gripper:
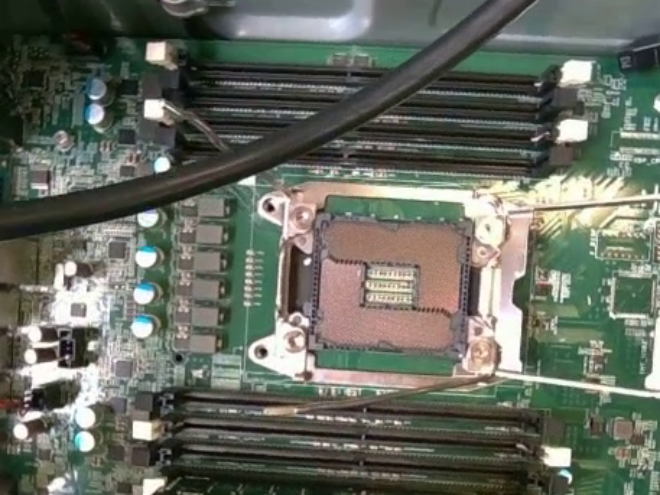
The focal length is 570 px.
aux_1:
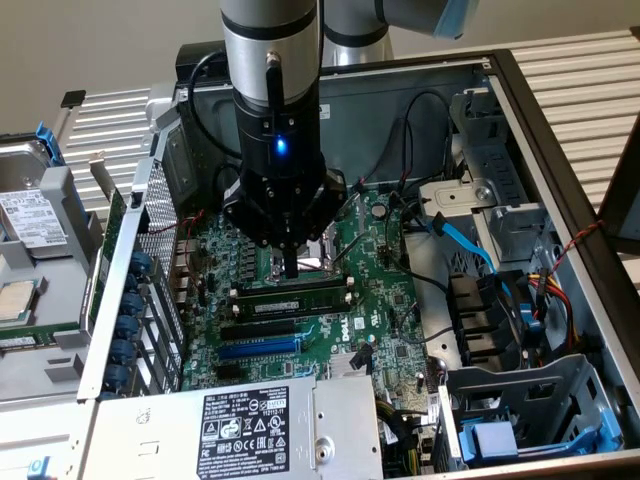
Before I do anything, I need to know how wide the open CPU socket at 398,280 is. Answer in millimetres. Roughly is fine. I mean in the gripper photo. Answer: 87
